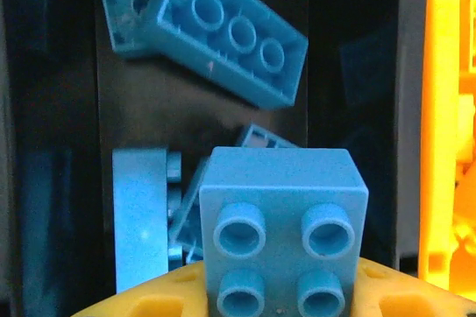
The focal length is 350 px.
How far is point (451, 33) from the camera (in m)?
0.104
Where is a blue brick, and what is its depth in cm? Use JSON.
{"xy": [283, 211], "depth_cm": 6.4}
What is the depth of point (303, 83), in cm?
17.5
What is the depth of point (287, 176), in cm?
6.7
